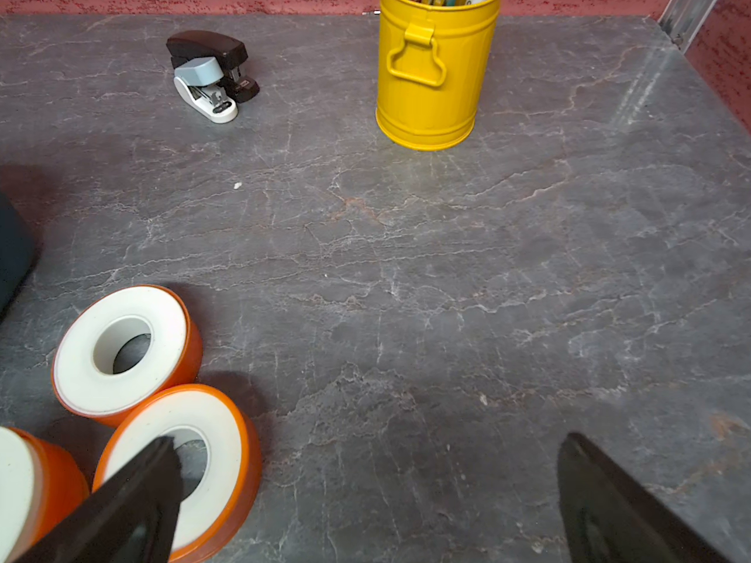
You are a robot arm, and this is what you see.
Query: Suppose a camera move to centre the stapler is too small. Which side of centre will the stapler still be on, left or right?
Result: Left
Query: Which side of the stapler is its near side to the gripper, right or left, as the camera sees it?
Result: Right
